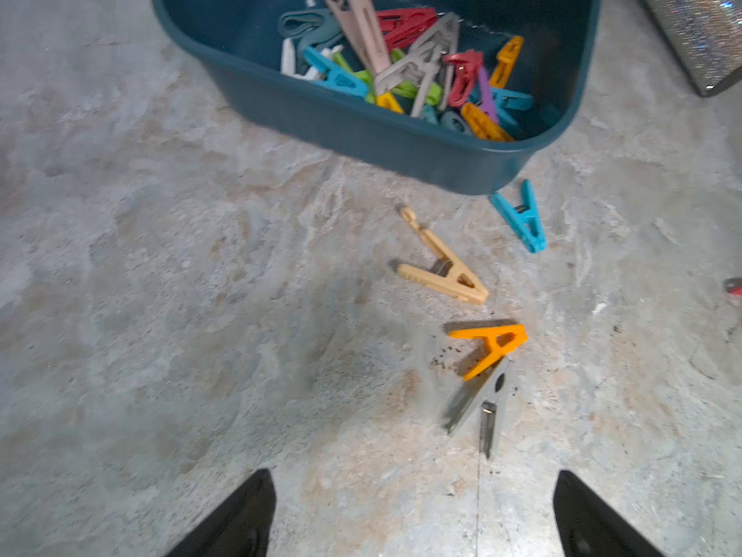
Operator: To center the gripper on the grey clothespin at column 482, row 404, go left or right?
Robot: right
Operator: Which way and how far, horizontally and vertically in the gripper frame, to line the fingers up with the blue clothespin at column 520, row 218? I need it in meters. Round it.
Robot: 0.07 to the right, 0.03 up
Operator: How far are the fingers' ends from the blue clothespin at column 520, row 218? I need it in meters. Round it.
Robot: 0.17
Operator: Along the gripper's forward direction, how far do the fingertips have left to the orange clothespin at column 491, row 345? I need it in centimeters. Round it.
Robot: 10
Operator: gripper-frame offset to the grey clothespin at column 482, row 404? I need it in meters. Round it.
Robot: 0.04 to the right, 0.06 down, 0.08 forward
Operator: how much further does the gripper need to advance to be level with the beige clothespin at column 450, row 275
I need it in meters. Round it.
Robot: 0.12
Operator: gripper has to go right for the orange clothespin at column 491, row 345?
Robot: Yes.
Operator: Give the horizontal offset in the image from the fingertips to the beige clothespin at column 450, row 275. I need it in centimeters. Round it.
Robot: 2 to the right
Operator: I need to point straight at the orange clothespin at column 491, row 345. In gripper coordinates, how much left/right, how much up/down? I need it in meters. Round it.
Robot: 0.05 to the right, 0.03 down
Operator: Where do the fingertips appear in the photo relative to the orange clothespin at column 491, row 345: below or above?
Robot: Below.
